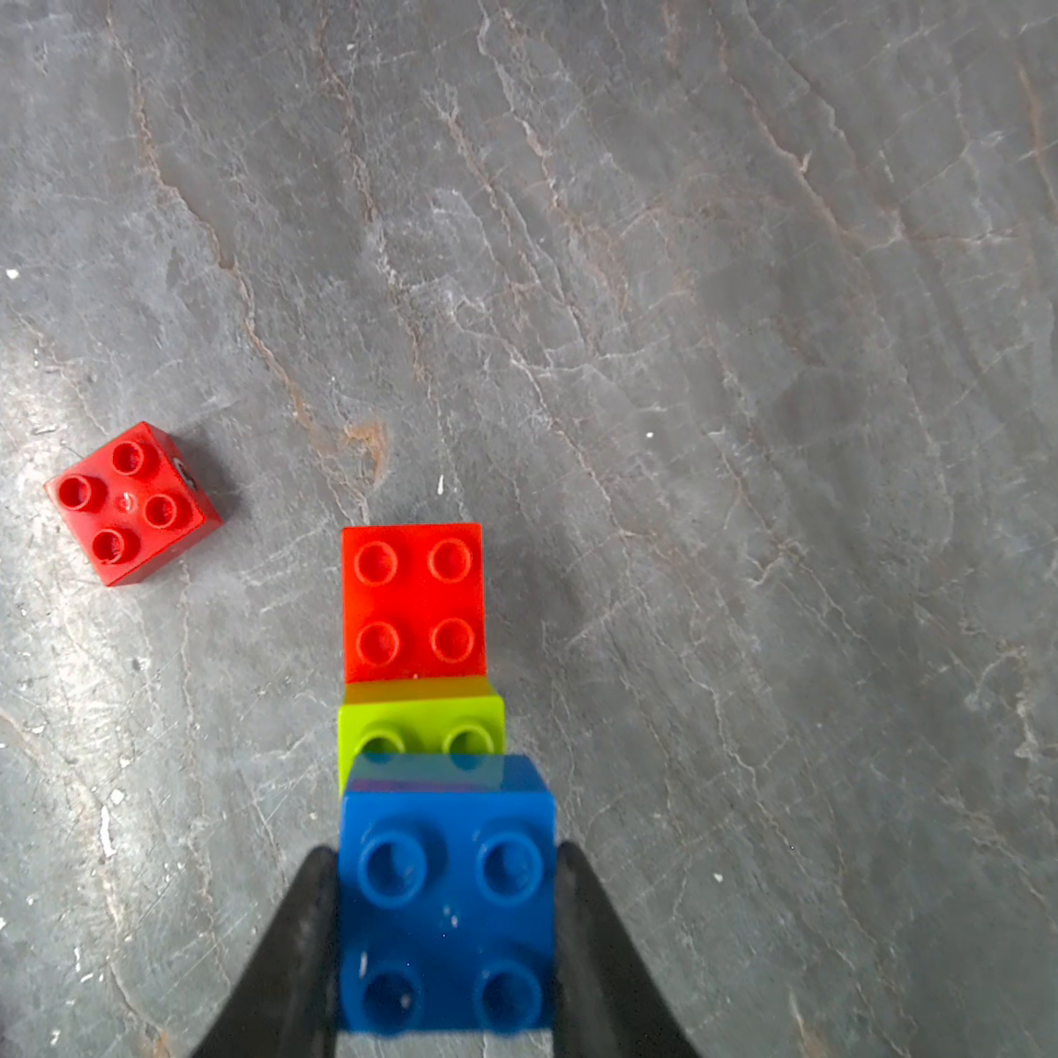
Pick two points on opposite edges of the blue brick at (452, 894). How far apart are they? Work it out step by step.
Physical size: about 3.0 cm
Edges: (340, 894), (552, 894)
Size in pixels = 552 - 340 = 212 px
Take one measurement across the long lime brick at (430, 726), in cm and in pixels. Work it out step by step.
Physical size: about 3.1 cm
Edges: (338, 737), (503, 719)
Size in pixels = sqrt((503 - 338)^2 + (737 - 719)^2) = 166 px
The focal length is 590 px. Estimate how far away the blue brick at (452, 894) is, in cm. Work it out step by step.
Depth = focal length * physical size / size in pixels = 590 * 3.0 / 212 = 8.3 cm
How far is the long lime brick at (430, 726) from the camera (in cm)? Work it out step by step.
Depth = focal length * physical size / size in pixels = 590 * 3.1 / 166 = 11.0 cm
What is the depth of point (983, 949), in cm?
20.1
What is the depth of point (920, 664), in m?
0.203
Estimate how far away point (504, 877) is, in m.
0.083
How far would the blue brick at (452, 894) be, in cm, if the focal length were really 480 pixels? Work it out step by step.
Depth = focal length * physical size / size in pixels = 480 * 3.0 / 212 = 6.8 cm
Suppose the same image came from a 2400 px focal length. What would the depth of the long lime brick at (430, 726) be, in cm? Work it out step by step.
Depth = focal length * physical size / size in pixels = 2400 * 3.1 / 166 = 44.8 cm
